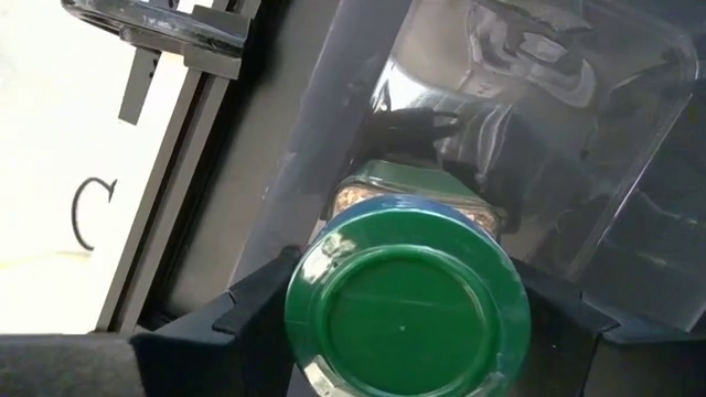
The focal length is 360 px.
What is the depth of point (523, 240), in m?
0.167
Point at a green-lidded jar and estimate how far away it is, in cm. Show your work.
Position in the image: (408, 308)
Edges: (287, 296), (525, 296)
Apparent size = 525 - 287 = 238 px
Real size ≈ 4.6 cm
Distance = focal length * real size / apparent size = 360 * 4.6 / 238 = 7.0 cm
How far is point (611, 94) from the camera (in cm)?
15.4
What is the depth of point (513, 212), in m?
0.165
